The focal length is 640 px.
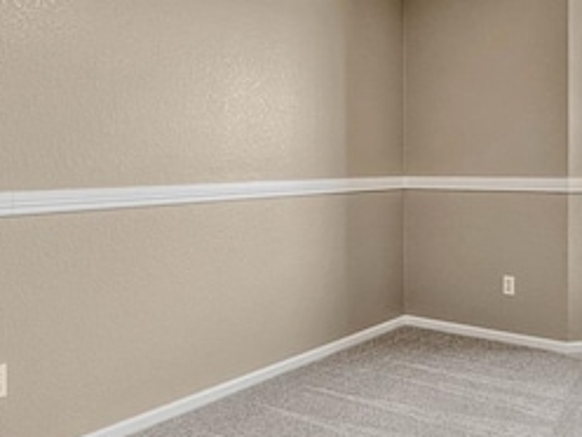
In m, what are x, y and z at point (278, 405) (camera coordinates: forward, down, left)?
(3.14, 0.86, 0.03)

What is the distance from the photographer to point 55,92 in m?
2.67

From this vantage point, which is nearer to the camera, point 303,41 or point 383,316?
point 303,41

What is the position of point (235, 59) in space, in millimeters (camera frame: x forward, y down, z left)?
(3268, -785, 240)

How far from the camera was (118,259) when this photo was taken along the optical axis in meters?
2.89

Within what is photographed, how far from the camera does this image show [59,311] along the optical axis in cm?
272

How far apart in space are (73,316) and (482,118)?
254 cm

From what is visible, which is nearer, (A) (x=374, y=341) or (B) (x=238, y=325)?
(B) (x=238, y=325)

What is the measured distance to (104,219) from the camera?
2.84 meters

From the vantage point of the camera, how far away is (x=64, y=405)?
108 inches

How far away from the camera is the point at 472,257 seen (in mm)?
4051

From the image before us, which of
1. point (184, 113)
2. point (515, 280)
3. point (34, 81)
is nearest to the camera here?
point (34, 81)

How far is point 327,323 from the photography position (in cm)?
388

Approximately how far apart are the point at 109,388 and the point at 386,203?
2.08m

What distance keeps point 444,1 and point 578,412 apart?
2.69 meters

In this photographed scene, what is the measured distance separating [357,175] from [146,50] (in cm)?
158

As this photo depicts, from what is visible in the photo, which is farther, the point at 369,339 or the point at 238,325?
the point at 369,339

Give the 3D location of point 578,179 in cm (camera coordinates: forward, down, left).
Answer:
(355, -23, -171)

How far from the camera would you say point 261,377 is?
348 cm

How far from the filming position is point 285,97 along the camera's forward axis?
3.54m

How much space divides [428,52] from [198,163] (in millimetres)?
1883

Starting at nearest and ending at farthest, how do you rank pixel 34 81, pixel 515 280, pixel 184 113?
pixel 34 81, pixel 184 113, pixel 515 280

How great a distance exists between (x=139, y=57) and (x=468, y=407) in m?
2.12
